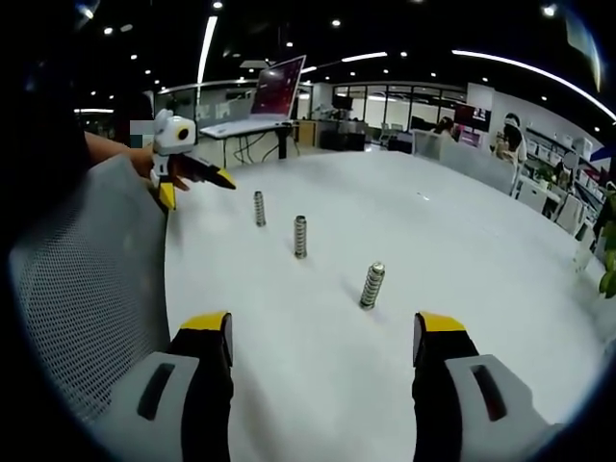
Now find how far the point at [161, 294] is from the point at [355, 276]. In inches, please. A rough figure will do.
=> about 11 in
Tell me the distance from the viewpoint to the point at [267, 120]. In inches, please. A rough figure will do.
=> about 26 in
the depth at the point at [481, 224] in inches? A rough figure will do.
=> about 15 in
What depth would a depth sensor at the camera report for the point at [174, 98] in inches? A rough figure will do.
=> about 149 in
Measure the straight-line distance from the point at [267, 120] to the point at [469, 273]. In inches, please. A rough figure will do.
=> about 29 in
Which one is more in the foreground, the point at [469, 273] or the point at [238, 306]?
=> the point at [238, 306]
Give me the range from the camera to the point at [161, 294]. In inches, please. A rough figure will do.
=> about 9 in
